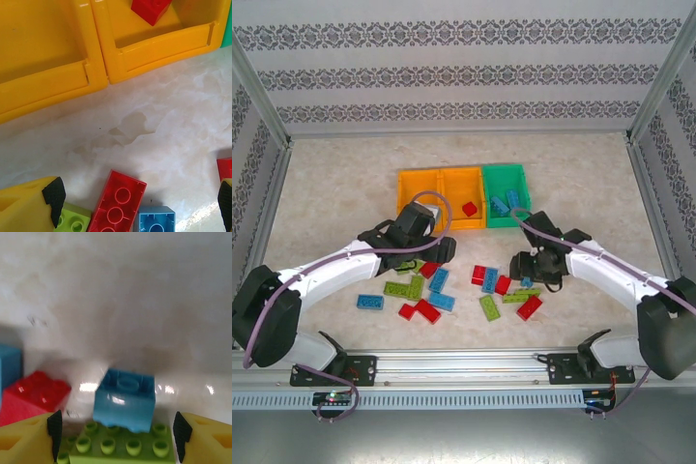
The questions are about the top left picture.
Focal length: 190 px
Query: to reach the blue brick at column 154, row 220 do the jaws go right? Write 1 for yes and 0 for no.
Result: 1
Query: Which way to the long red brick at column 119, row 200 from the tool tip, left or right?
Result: left
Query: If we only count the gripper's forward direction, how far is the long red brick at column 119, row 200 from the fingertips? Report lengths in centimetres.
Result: 4.0 cm
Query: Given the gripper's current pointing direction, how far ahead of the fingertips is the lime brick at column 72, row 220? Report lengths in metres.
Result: 0.027 m
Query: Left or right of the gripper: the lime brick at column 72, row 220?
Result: left
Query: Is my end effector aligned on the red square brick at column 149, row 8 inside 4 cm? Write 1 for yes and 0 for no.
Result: 0
